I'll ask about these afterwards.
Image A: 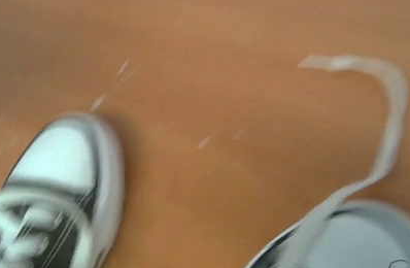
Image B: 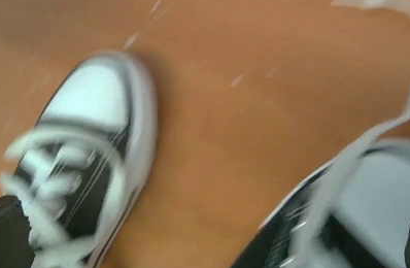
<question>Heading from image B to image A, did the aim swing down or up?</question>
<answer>Up</answer>
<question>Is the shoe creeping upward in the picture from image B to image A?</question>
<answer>No</answer>
